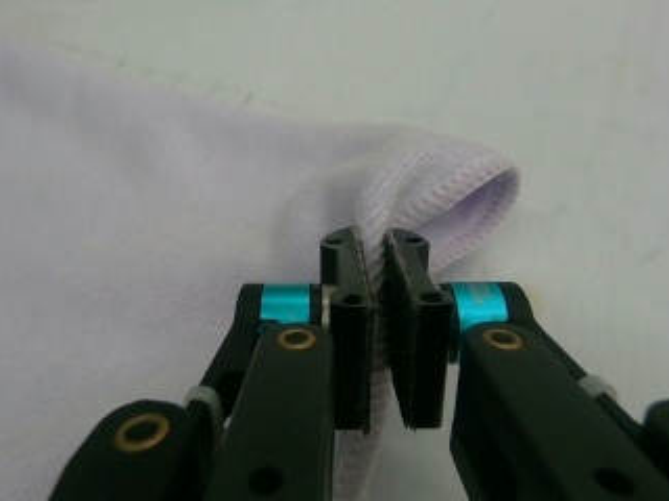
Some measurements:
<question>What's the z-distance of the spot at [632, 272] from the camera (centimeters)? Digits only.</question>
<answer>12.8</answer>
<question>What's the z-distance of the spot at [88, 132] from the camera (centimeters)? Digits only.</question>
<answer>19.1</answer>
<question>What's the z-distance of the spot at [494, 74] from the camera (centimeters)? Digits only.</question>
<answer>17.8</answer>
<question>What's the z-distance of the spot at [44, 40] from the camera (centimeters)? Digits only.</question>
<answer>23.8</answer>
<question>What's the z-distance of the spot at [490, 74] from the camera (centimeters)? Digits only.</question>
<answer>17.9</answer>
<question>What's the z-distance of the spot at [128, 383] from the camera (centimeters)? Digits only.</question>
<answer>12.8</answer>
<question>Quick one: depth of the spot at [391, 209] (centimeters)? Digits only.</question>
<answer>11.8</answer>
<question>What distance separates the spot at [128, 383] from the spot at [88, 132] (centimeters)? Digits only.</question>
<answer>11.8</answer>
